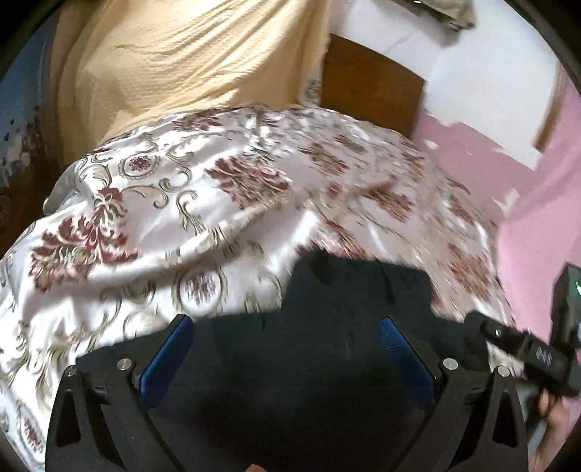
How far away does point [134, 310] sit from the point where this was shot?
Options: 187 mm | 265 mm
187 mm
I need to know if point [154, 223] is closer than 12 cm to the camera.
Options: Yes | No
No
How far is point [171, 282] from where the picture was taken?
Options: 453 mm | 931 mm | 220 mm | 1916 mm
220 mm
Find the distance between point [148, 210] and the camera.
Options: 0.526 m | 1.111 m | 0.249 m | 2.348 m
0.249 m
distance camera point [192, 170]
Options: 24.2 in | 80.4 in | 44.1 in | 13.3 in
13.3 in
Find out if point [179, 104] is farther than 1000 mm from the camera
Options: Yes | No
No
